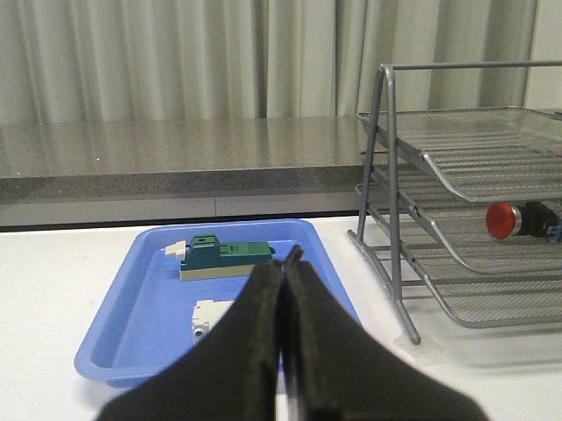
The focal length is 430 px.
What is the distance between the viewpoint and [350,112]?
1270mm

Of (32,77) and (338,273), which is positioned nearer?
(338,273)

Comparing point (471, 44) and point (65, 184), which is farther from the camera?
point (471, 44)

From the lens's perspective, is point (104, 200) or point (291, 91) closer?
point (104, 200)

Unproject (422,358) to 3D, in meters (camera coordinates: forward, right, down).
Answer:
(0.416, 0.135, 0.161)

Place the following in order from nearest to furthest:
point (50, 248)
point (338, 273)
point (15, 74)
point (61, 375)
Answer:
1. point (61, 375)
2. point (338, 273)
3. point (50, 248)
4. point (15, 74)

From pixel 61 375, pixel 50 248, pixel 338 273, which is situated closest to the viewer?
pixel 61 375

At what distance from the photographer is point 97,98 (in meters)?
1.201

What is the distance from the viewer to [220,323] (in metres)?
0.086

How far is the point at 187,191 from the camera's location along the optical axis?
29.18 inches

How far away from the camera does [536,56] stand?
1246 mm

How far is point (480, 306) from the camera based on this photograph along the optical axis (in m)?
0.455

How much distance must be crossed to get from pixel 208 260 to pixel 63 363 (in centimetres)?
19.4

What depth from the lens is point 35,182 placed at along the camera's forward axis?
27.92 inches

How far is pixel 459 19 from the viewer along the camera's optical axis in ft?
4.055

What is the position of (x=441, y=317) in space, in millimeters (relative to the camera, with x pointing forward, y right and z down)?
(475, 175, 138)

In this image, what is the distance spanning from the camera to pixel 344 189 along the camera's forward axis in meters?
0.761

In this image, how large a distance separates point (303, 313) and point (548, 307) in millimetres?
444

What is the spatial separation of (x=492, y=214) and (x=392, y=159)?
0.379ft

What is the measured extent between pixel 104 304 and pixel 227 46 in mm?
906

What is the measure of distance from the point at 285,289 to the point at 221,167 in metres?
0.657

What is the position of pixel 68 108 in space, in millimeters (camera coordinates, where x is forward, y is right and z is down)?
(1212, -596, -231)

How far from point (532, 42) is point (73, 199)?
1257 mm
